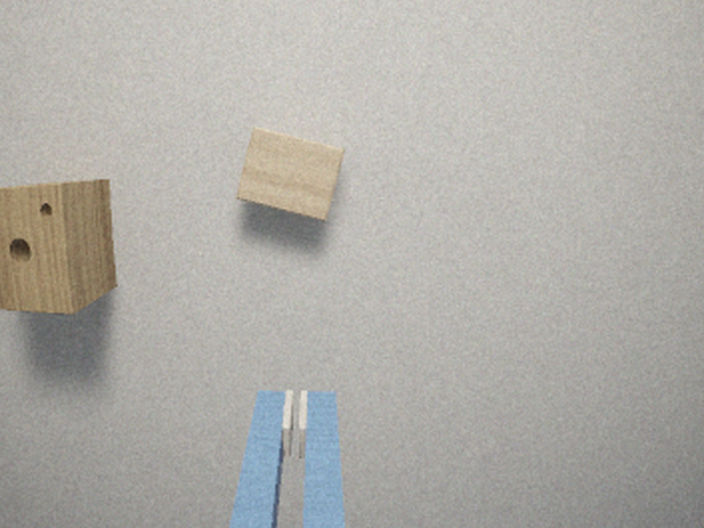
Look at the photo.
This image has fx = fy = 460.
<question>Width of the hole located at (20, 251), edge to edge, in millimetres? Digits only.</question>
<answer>14</answer>
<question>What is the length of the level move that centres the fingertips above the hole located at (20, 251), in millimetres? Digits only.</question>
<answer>142</answer>
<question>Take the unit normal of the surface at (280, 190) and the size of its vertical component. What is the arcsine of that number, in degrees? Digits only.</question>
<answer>90</answer>
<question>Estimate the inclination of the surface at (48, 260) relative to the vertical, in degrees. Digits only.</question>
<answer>90</answer>
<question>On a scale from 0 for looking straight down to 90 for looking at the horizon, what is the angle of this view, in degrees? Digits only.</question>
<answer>13</answer>
